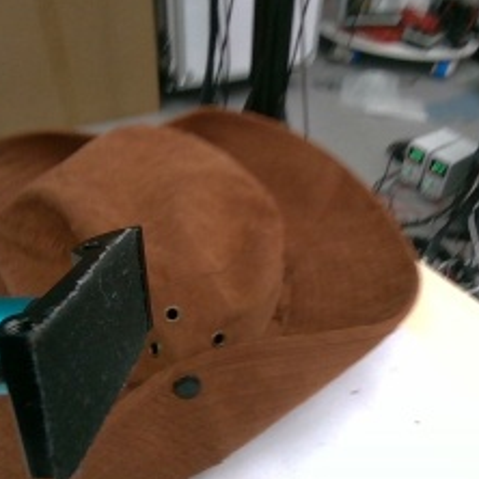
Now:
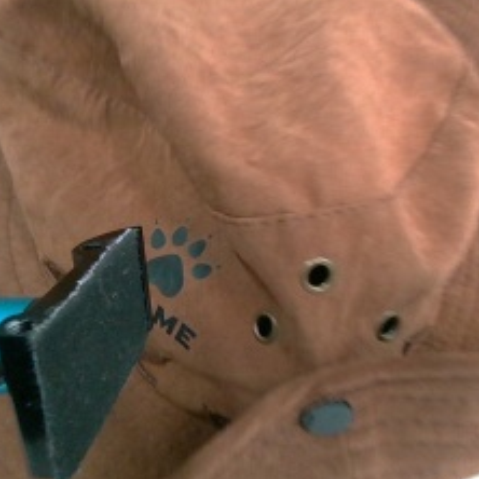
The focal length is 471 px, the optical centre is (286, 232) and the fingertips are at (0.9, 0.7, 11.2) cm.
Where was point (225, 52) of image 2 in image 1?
[124, 215]
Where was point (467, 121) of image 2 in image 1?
[265, 230]
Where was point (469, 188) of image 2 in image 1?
[263, 265]
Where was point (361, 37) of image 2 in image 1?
[198, 196]
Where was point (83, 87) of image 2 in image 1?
[50, 241]
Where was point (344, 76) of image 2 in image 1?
[183, 220]
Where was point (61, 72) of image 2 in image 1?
[38, 235]
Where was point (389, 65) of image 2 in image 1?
[220, 207]
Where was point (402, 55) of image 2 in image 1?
[227, 200]
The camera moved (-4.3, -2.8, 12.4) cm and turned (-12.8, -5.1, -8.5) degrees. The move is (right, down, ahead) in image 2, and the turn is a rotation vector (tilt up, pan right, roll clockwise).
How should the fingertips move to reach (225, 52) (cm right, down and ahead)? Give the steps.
In image 1: (124, 215)
Lens distortion: small
Without the rotation = (124, 215) rotated by (12.8, 5.1, 8.5) degrees = (176, 88)
Disparity in x = 176 - 225 = -49 px
Pixels from centre = 176 - 286 = -110 px
Depth = (focal length · move right - pixels from centre · move ahead) / disparity = (471 · (-4.3) - (-110) · 12.4) / (-49) = (-2025.3 - (-1364)) / (-49) = -661.3 / (-49) = 13.5 cm
Right of the camera = (x - centre x) · depth / focal length = (225 - 286) · 13.5 / 471 = -1.7 cm
Down from the camera = (y - centre y) · depth / focal length = (52 - 232) · 13.5 / 471 = -5.2 cm
From the fingertips = (right, down, depth) - fingertips = (-1.7, -5.2, 13.5) - (0.9, 0.7, 11.2) = (-2.6, -5.9, 2.3) cm
Between the fingers? no
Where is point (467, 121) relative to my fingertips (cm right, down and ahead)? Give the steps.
In image 1: (265, 230)
Lens distortion: small
Without the rotation = (265, 230) rotated by (12.8, 5.1, 8.5) degrees = (315, 123)
Disparity in x = 315 - 467 = -152 px
Pixels from centre = 315 - 286 = 29 px
Depth = (focal length · move right - pixels from centre · move ahead) / disparity = (471 · (-4.3) - 29 · 12.4) / (-152) = (-2025.3 - 359.6) / (-152) = -2384.9 / (-152) = 15.7 cm
Right of the camera = (x - centre x) · depth / focal length = (467 - 286) · 15.7 / 471 = 6.0 cm
Down from the camera = (y - centre y) · depth / focal length = (121 - 232) · 15.7 / 471 = -3.7 cm
From the fingertips = (right, down, depth) - fingertips = (6.0, -3.7, 15.7) - (0.9, 0.7, 11.2) = (5.1, -4.4, 4.5) cm
Between the fingers? no
